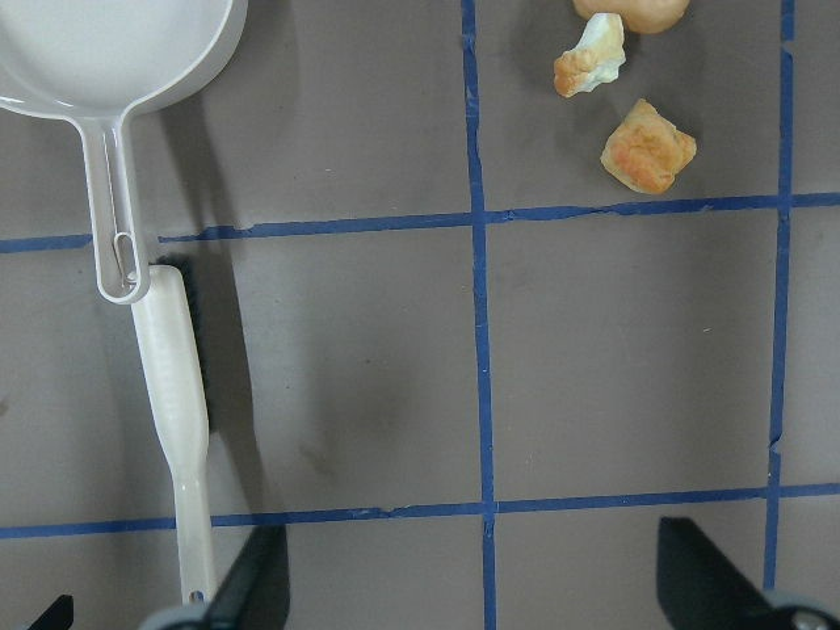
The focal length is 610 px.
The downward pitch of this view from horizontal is 81°.
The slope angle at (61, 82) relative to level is 1°.
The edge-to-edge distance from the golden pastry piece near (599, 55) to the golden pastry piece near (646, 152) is 2.7 centimetres.
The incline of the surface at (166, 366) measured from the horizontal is 3°.
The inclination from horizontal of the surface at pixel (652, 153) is 5°.
